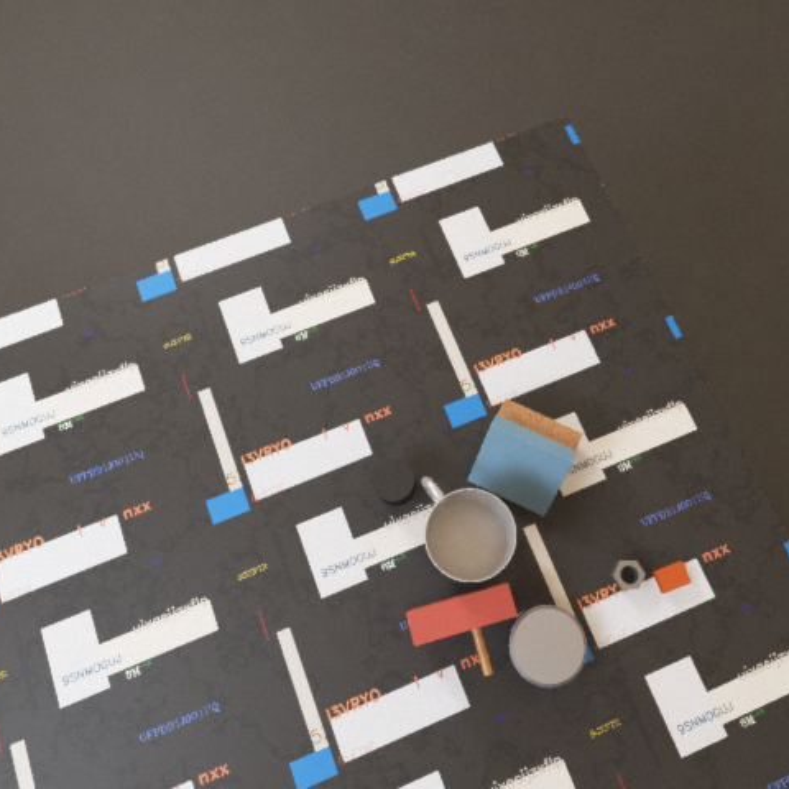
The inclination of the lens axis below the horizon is 74 degrees.
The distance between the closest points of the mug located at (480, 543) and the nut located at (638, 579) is 12.2 cm.
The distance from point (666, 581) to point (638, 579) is 3.3 cm.
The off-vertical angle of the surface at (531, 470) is 39 degrees.
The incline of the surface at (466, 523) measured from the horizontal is 0 degrees.
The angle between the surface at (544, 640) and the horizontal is 0 degrees.
